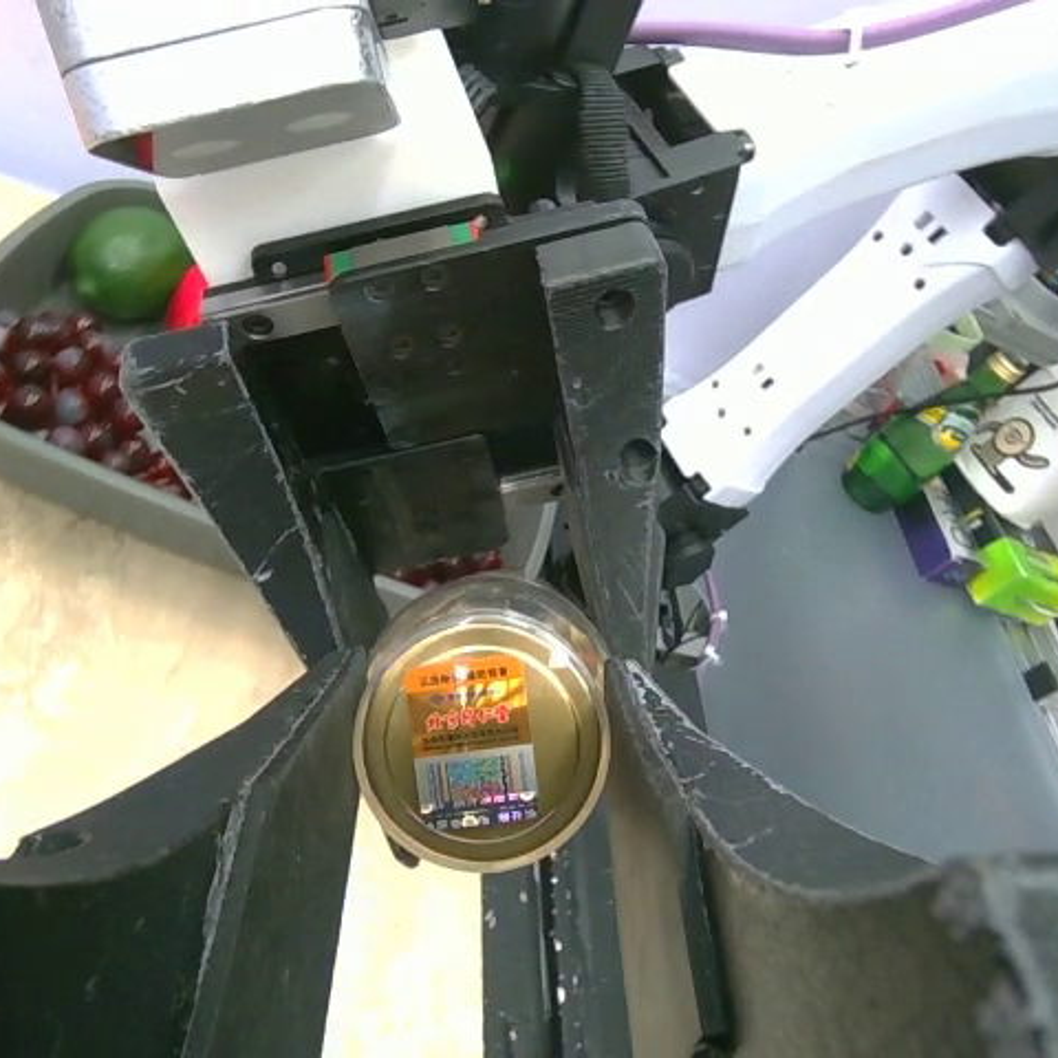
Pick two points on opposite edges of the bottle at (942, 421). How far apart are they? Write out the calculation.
Actual size ≈ 19.1 cm
Opposite edges: (854, 501), (1013, 358)
Apparent size = sqrt((1013 - 854)^2 + (501 - 358)^2) = 214 px
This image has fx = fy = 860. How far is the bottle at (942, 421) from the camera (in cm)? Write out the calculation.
Depth = focal length * actual size / apparent size = 860 * 19.1 / 214 = 76.8 cm
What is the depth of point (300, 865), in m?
0.101
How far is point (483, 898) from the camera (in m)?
0.452
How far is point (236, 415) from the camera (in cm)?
15.9
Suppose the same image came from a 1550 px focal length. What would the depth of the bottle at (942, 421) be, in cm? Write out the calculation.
Depth = focal length * actual size / apparent size = 1550 * 19.1 / 214 = 138.3 cm
